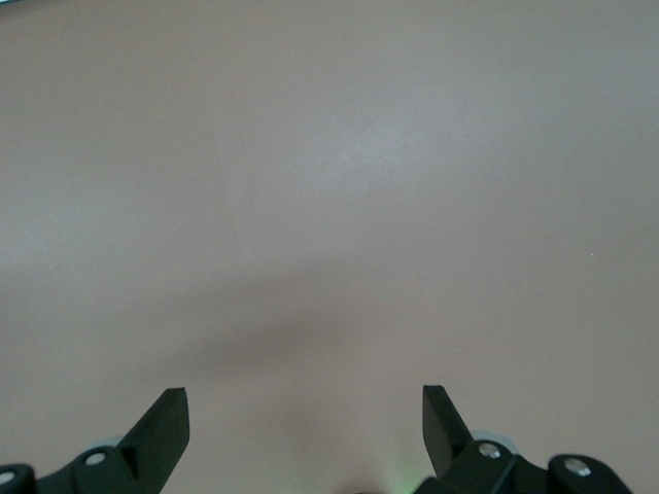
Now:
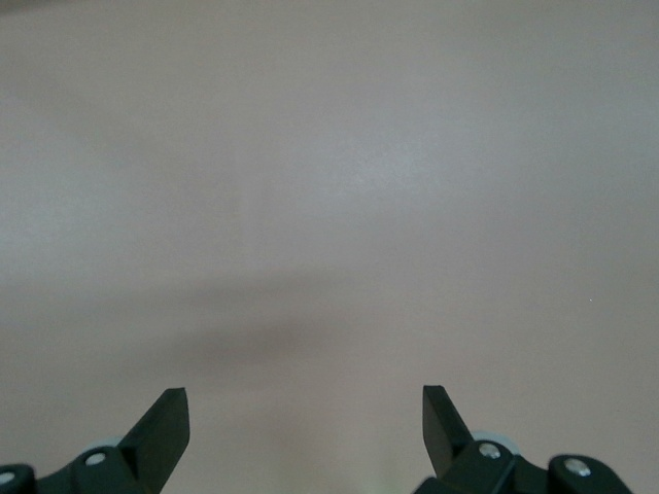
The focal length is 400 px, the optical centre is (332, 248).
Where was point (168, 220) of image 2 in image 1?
[160, 219]
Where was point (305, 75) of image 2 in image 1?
[280, 57]
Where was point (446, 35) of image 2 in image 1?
out of view
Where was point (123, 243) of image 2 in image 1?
[118, 246]
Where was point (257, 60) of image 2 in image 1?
[230, 47]
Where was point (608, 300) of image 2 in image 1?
[609, 252]
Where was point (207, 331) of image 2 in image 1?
[211, 324]
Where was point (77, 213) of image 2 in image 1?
[70, 221]
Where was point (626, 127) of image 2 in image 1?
[613, 73]
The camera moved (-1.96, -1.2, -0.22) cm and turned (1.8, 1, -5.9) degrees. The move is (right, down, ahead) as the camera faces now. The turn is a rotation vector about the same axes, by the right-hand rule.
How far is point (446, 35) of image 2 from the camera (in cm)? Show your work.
Same point in image 1: out of view, so can't triangulate
Depth by eye ≈ 62.4 cm
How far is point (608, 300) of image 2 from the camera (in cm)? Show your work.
Same point in image 1: (609, 252)
Lens distortion: small
Without the rotation = (609, 252) rotated by (-1.8, -1, 5.9) degrees = (597, 292)
Disparity in x = 597 - 608 = -11 px
Pixels from centre = 597 - 332 = 265 px
Depth = (focal length · move right - pixels from centre · move ahead) / disparity = (400 · (-1.96) - 265 · (-0.22)) / (-11) = (-784 - (-58.3)) / (-11) = -725.7 / (-11) = 66.0 cm
